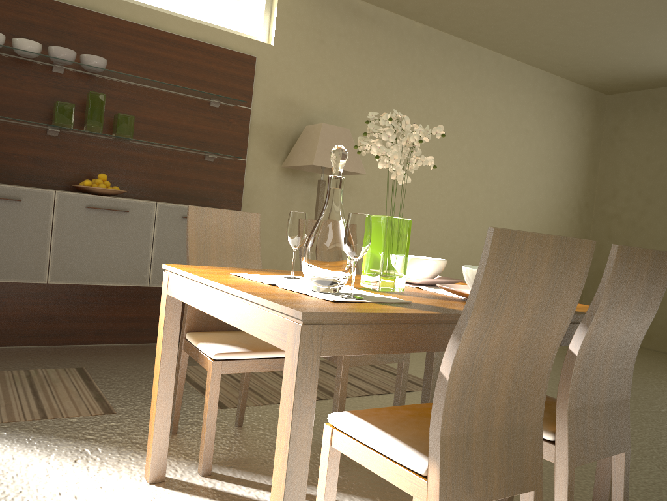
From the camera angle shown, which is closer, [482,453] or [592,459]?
[482,453]

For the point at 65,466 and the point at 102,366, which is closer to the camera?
the point at 65,466

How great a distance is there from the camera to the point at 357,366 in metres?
4.21

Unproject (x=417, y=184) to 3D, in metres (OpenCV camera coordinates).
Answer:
(0.81, -0.64, 5.60)

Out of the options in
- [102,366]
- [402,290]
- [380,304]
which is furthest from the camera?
[102,366]

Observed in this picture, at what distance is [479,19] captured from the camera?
5.20 m

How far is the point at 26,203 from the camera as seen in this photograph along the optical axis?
3.42 meters

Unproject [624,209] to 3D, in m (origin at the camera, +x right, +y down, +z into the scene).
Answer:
(3.48, -0.49, 6.92)

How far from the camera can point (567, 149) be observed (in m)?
6.85

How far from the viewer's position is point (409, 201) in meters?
5.56

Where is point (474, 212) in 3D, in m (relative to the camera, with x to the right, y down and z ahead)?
(1.48, -0.40, 6.07)

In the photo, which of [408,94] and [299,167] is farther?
[408,94]

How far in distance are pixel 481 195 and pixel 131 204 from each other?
3.72 meters

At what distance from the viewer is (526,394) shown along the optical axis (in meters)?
1.41

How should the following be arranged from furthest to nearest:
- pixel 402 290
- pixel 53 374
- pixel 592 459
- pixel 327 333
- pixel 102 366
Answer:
pixel 102 366
pixel 53 374
pixel 402 290
pixel 592 459
pixel 327 333

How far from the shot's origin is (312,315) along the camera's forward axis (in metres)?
1.28

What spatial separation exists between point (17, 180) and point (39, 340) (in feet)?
3.46

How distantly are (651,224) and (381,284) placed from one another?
589 centimetres

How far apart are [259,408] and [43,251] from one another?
165 cm

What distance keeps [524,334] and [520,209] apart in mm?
5435

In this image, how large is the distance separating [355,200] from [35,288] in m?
2.67

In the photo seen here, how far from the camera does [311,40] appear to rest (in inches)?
190

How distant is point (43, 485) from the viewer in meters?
1.98
